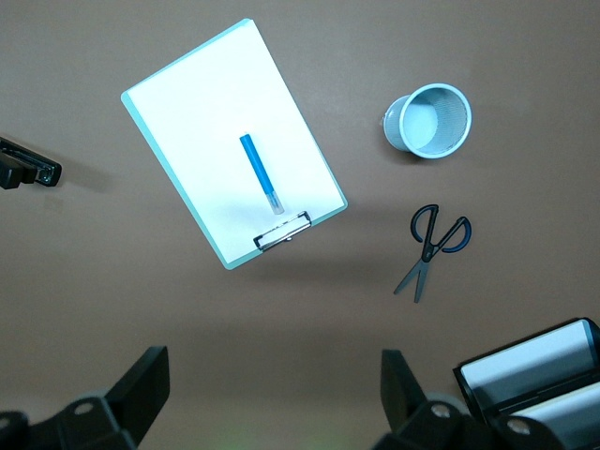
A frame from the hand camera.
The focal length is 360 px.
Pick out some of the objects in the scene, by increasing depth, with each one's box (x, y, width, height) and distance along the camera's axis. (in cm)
- blue marker: [240, 134, 44, 81], 52.9 cm
- blue mesh pen holder: [382, 83, 90, 75], 53.2 cm
- blue clipboard: [121, 19, 227, 250], 53.5 cm

